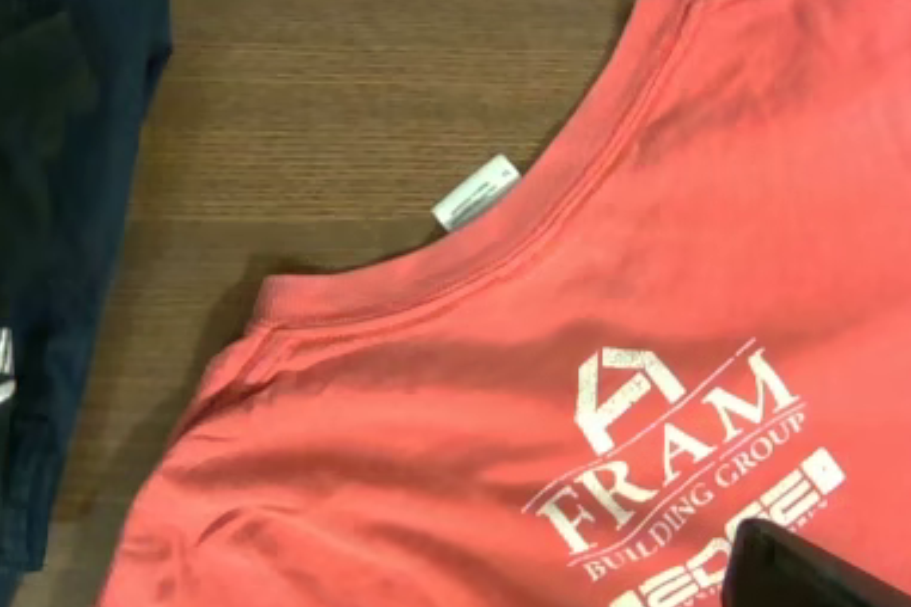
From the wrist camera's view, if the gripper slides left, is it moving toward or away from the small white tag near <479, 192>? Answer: away from
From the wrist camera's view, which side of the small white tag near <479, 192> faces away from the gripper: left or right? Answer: right
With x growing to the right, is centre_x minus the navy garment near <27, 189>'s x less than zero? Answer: no
